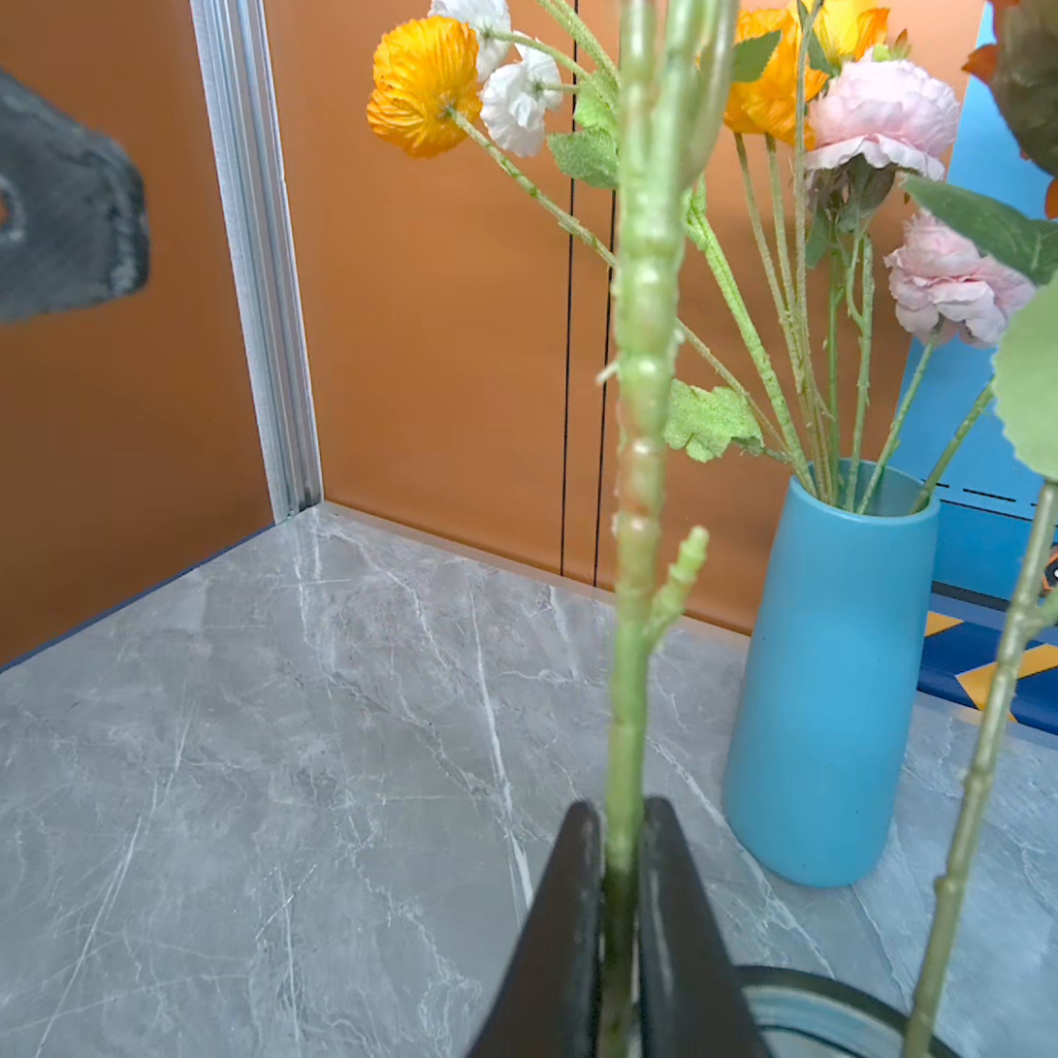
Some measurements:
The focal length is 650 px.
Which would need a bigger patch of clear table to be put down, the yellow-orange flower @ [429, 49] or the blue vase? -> the blue vase
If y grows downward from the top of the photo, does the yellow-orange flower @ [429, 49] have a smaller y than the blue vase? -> yes
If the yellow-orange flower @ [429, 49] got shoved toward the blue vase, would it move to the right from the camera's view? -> yes
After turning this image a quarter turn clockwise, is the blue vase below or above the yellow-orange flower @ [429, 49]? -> below
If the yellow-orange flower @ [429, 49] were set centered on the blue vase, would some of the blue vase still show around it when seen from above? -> yes
